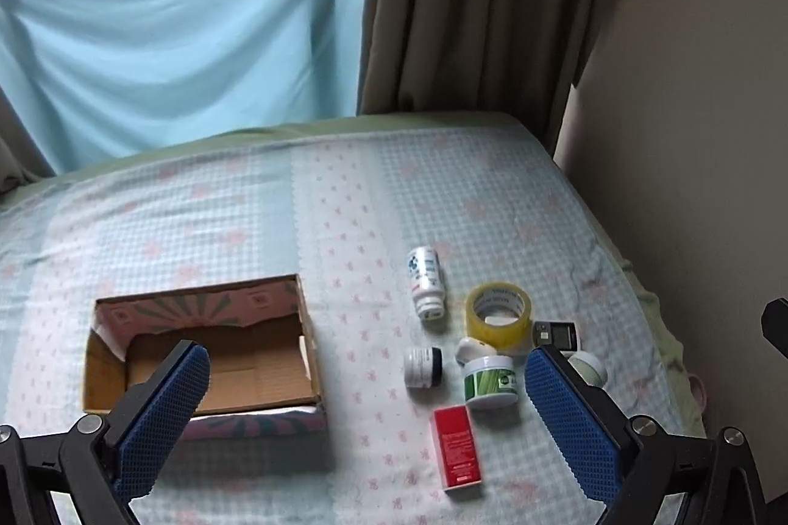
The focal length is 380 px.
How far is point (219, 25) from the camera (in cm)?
82.3
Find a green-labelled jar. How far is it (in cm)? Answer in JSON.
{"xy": [492, 383], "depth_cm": 42.3}
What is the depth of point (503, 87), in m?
0.94
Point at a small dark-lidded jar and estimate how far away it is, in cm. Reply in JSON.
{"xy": [423, 367], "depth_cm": 45.3}
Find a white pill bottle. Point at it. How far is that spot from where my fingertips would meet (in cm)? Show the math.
Where the fingertips would meet: at (368, 337), depth ≈ 13.1 cm
White pill bottle: at (425, 279), depth ≈ 54.0 cm
Ahead = object depth - fingertip depth = 54.0 - 13.1 = 40.9 cm
Right of the fingertips ≈ 8.1 cm
Down from the fingertips ≈ 2.4 cm
Straight-line distance = sqrt(ahead^2 + right^2 + down^2) = sqrt(40.9^2 + 8.1^2 + 2.4^2) = 41.8 cm
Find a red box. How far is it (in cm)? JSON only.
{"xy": [458, 447], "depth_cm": 39.3}
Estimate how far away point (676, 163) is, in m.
0.58
